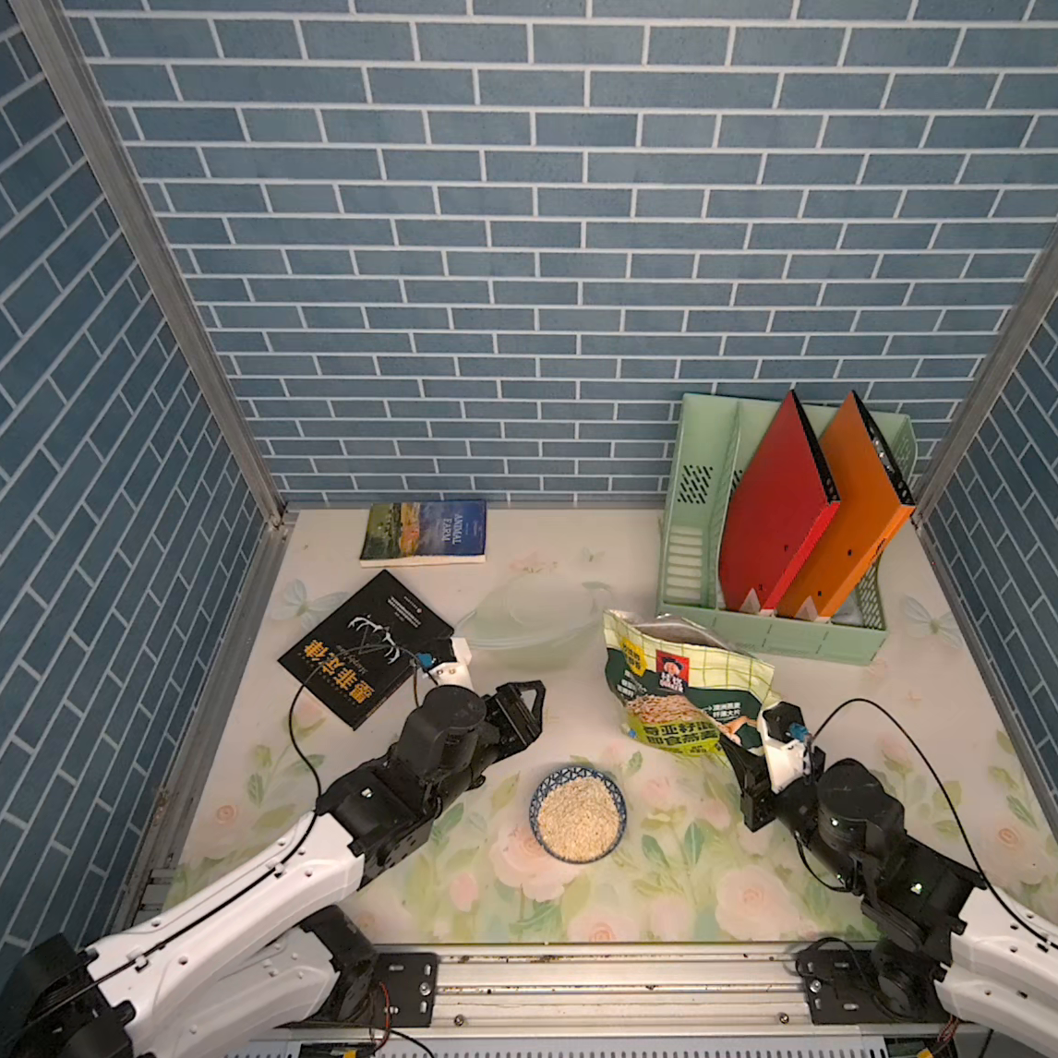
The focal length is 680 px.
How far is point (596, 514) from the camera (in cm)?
123.4
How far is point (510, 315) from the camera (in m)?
0.978
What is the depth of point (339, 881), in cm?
53.4
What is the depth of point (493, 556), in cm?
114.5
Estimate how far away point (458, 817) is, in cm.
87.3
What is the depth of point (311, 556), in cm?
116.5
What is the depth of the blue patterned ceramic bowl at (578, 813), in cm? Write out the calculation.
Opposite edges: (530, 813), (625, 813)
True span ~ 11.7 cm
Apparent span = 625 - 530 = 95 px
Depth = focal length * true span / apparent span = 680 * 11.7 / 95 = 83.7 cm
